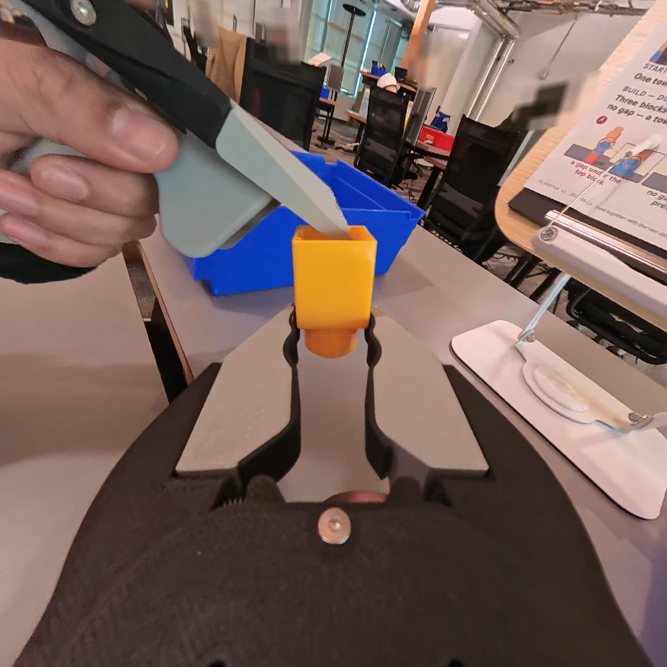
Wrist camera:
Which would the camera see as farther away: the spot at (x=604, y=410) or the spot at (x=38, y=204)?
The spot at (x=604, y=410).
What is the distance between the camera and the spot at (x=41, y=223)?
11.0 cm.
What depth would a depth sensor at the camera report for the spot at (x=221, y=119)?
8.7 cm.
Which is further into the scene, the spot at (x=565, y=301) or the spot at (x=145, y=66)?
The spot at (x=565, y=301).
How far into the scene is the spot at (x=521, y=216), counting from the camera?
26.9 cm.
